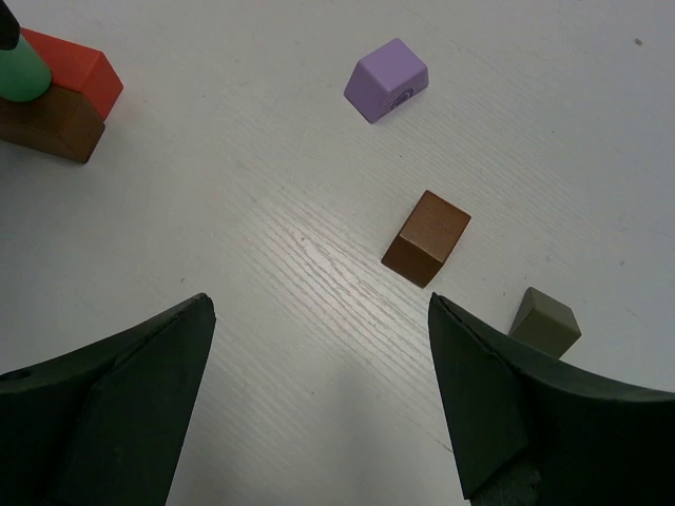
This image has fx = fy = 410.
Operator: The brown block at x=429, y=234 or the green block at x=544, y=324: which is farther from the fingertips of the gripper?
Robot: the green block
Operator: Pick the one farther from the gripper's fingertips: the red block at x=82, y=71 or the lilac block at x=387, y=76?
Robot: the red block
